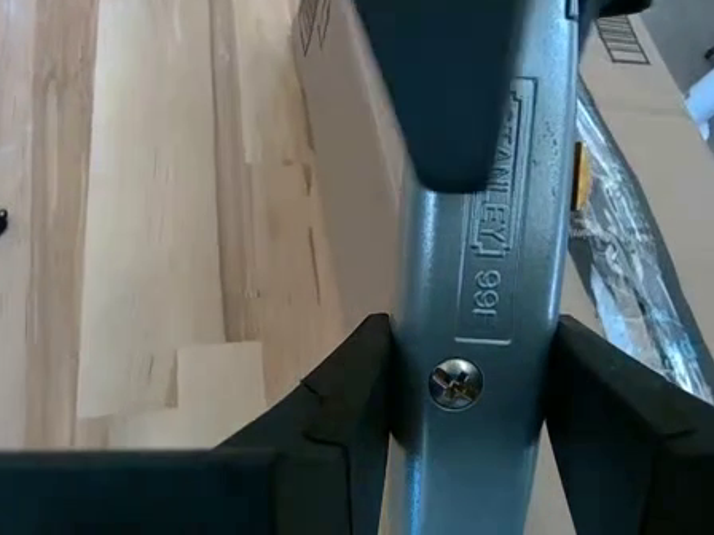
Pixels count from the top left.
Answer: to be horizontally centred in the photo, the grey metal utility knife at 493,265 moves left.
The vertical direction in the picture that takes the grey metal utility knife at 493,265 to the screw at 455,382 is down.
